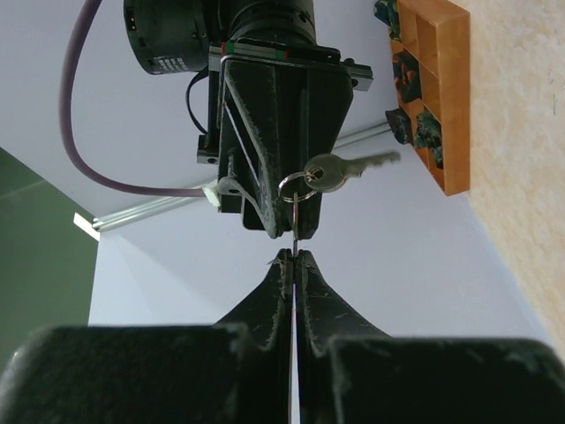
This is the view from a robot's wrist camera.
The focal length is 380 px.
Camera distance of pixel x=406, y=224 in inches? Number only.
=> 32.8
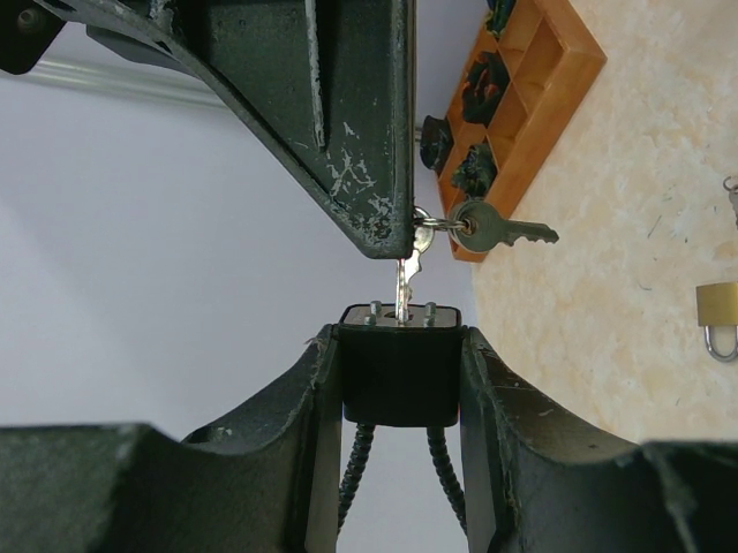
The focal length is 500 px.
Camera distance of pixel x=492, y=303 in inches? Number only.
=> 28.5
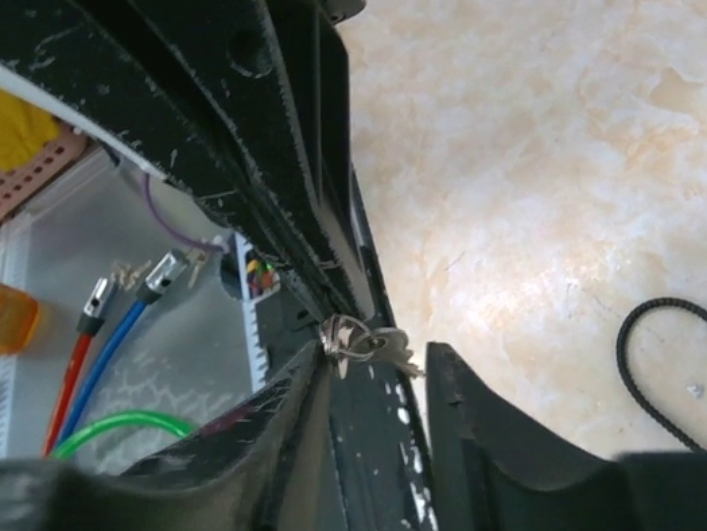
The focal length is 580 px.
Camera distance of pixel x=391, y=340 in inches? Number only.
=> 6.0
